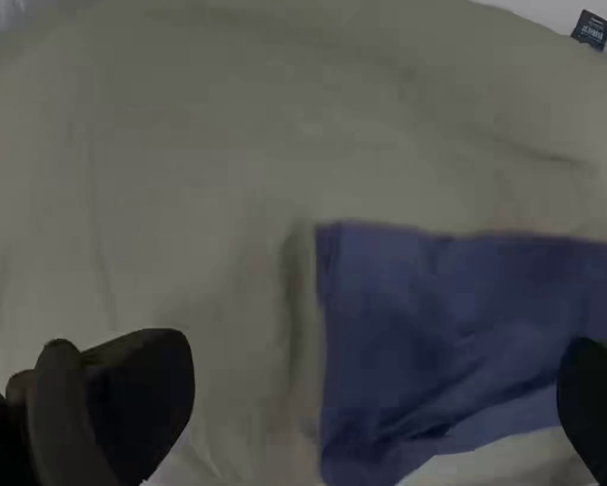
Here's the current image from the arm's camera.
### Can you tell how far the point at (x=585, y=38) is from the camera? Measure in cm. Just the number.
78.1

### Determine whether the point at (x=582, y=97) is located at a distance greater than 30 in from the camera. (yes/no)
No.

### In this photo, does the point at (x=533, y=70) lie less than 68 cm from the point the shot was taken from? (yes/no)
Yes.

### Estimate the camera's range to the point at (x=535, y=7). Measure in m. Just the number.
0.759

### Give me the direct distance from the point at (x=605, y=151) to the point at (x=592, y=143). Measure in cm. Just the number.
2.5

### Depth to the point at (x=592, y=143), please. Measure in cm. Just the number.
30.3

